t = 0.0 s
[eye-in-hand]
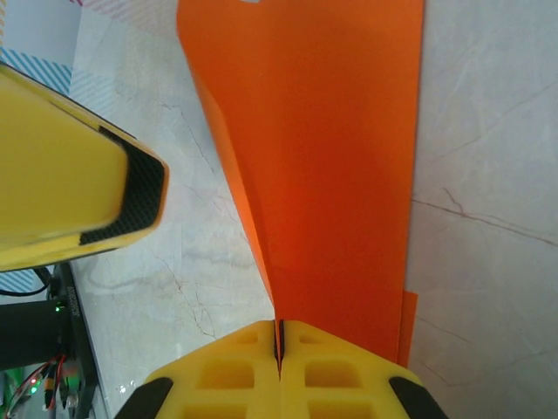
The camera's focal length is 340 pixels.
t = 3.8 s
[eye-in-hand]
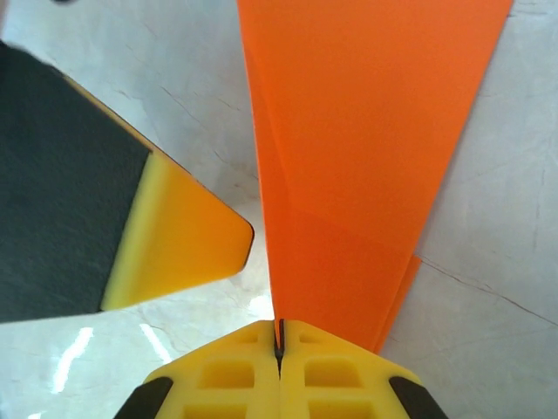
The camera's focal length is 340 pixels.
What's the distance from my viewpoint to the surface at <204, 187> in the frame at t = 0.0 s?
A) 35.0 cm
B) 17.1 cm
B) 17.1 cm
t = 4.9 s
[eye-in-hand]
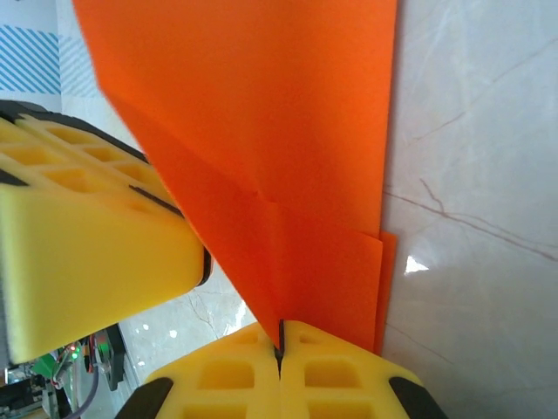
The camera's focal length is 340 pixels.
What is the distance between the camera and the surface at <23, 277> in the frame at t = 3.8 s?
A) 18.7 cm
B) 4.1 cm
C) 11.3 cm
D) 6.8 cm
D) 6.8 cm
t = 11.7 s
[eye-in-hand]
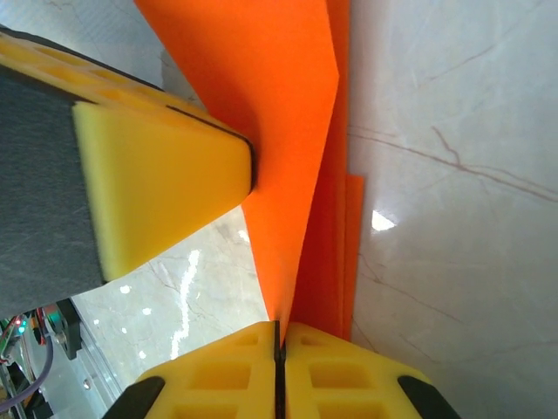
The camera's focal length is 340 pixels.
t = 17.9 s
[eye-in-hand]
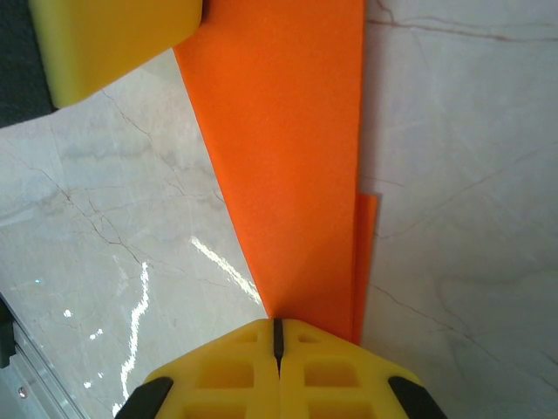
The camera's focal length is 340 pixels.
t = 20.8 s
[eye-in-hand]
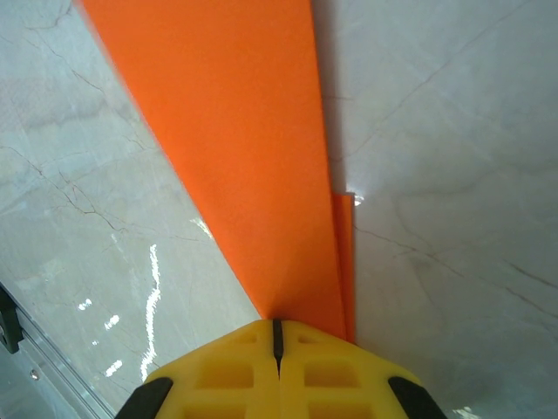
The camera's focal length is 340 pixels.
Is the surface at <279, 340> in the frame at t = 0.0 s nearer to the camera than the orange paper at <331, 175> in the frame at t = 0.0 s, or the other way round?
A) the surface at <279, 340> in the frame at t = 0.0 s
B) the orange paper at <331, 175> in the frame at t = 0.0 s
A) the surface at <279, 340> in the frame at t = 0.0 s
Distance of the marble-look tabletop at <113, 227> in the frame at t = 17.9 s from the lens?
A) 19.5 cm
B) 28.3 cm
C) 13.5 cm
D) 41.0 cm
C) 13.5 cm
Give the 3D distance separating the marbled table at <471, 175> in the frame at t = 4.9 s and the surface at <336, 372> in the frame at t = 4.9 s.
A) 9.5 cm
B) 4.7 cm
B) 4.7 cm
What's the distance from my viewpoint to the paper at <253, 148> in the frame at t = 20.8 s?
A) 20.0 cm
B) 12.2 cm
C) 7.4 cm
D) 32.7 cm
C) 7.4 cm
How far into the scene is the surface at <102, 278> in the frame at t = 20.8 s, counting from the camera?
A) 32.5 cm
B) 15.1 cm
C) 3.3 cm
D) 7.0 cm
B) 15.1 cm
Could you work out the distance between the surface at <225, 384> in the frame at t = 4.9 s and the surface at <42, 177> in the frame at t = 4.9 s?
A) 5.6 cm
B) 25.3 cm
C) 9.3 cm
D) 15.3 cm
A) 5.6 cm
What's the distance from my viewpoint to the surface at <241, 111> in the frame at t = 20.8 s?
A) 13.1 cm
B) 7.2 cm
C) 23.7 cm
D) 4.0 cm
B) 7.2 cm
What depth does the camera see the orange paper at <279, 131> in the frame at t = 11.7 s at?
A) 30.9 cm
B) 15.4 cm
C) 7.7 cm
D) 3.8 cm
C) 7.7 cm
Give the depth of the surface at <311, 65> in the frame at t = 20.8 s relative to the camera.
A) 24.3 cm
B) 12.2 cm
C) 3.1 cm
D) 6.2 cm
D) 6.2 cm
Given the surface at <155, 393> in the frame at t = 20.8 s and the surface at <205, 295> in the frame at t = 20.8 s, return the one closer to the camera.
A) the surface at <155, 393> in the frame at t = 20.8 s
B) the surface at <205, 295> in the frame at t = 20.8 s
A) the surface at <155, 393> in the frame at t = 20.8 s
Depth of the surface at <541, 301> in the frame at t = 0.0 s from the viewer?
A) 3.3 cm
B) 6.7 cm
B) 6.7 cm
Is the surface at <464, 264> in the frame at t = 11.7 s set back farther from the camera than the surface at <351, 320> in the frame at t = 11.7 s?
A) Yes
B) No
B) No
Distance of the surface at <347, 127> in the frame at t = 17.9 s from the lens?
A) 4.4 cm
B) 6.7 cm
B) 6.7 cm
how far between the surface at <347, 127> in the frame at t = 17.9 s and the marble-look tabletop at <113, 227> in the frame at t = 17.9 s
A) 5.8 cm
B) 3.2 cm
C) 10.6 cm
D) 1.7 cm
C) 10.6 cm
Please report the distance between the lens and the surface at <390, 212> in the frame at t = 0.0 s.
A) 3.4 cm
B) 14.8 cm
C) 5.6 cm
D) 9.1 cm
D) 9.1 cm
